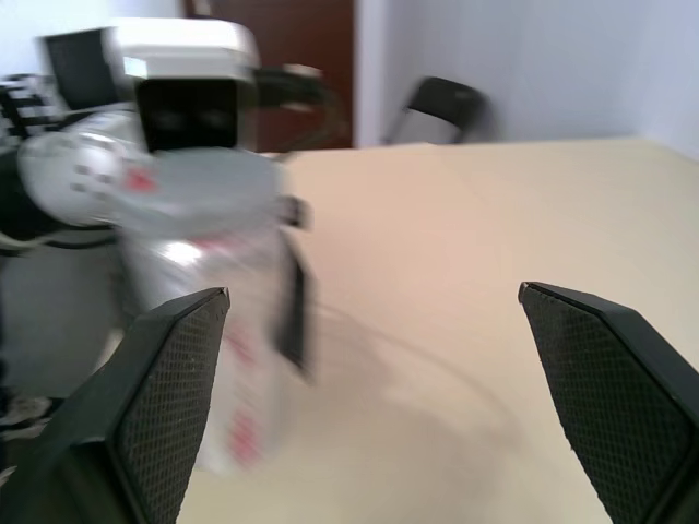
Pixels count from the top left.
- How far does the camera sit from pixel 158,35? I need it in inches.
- Roughly 5.8 in.
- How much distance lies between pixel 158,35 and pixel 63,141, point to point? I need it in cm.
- Roughly 13.3 cm.
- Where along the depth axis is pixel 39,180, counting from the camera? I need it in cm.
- Roughly 24.9 cm.
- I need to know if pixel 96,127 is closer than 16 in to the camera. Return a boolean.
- True
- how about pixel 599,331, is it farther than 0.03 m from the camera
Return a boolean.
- True
